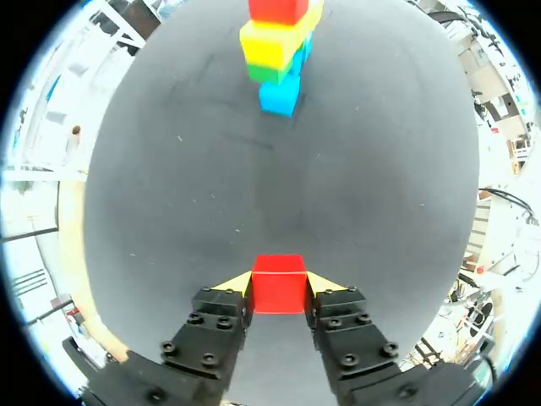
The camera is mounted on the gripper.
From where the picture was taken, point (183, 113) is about 16.5 cm away.
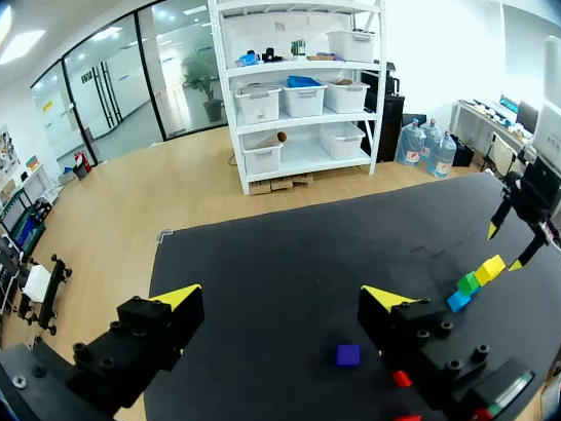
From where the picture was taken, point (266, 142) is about 155.2 cm away.
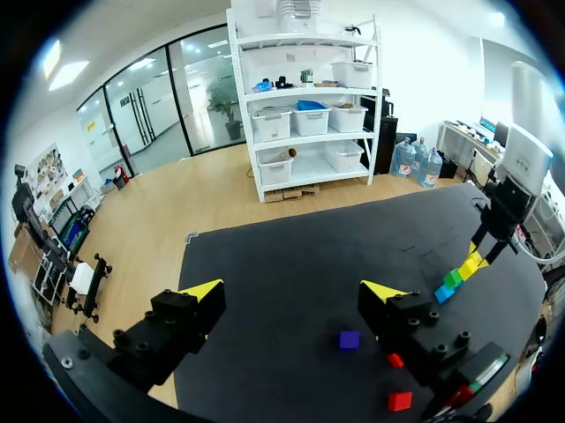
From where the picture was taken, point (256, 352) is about 24.5 cm away.
